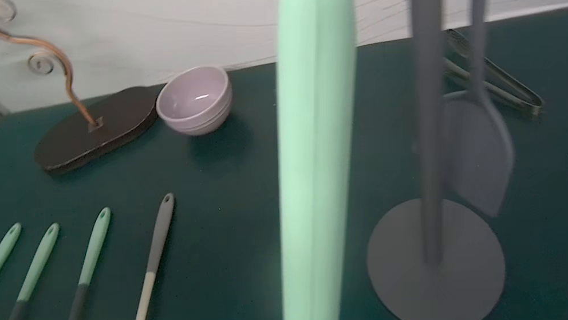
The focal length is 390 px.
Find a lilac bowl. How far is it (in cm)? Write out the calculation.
Position in the image: (194, 99)
Edges: (156, 109), (231, 94)
Size in the image = sqrt((231 - 156)^2 + (109 - 94)^2) = 76 px
Real size: about 12.2 cm
Depth = focal length * real size / size in the image = 390 * 12.2 / 76 = 62.6 cm
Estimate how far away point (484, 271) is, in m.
0.398
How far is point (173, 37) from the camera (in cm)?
67.5
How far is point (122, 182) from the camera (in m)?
0.594
